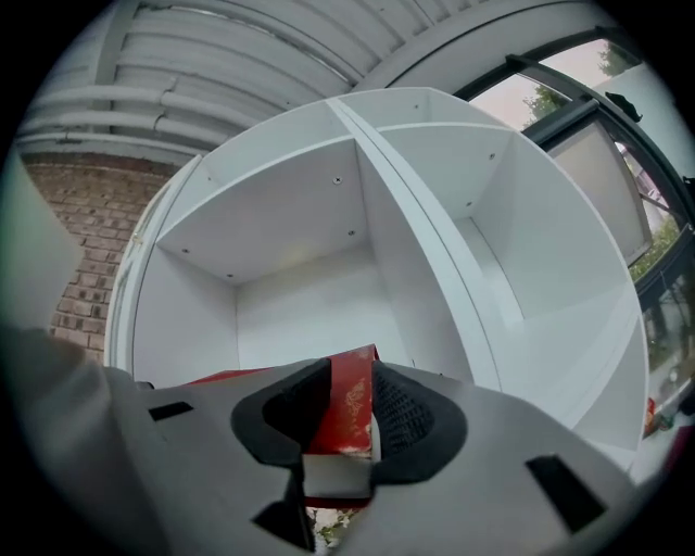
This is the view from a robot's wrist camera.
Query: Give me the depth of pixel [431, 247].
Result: 3.9 in
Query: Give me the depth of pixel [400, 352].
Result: 11.7 in
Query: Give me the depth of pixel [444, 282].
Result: 3.5 in
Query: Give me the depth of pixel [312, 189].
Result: 9.4 in
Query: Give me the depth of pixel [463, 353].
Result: 3.0 in
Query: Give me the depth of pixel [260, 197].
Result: 8.8 in
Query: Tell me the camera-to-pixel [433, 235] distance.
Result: 4.0 in
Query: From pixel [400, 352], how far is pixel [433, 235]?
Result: 10.5 in
